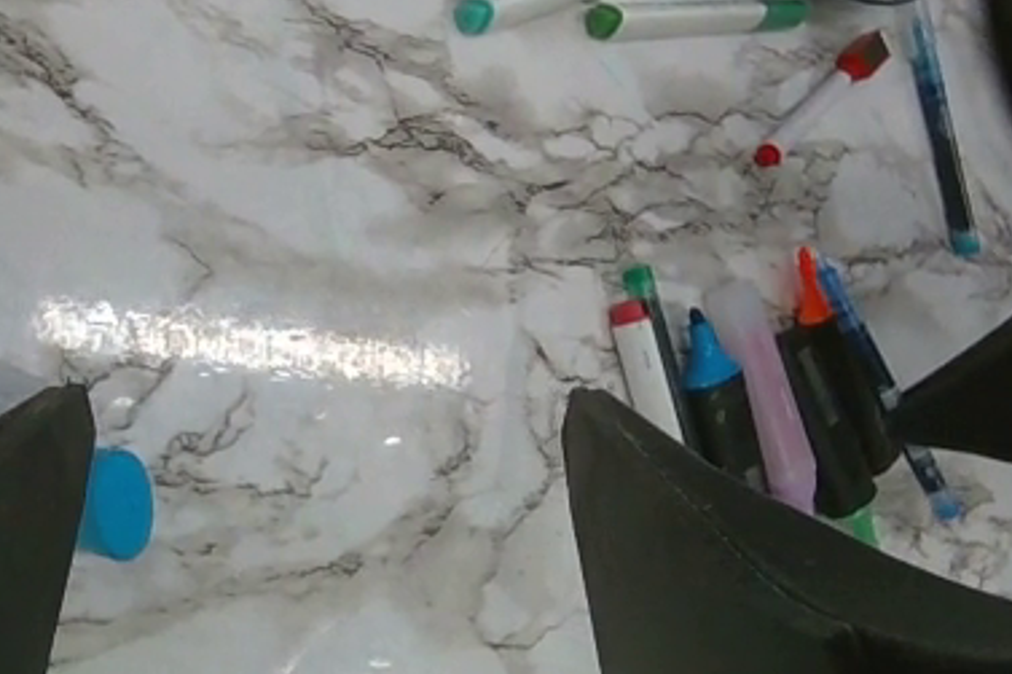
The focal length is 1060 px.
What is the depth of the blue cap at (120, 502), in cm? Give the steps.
True span ≈ 2.4 cm
Endpoints: (111, 556), (129, 453)
Span in pixels = √((129 - 111)² + (556 - 453)²) = 105 px
Distance from the camera = focal length × true span / span in pixels = 1060 × 2.4 / 105 = 24.2 cm
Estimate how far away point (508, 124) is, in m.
0.359
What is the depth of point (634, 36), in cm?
39.4
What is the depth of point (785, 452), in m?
0.394
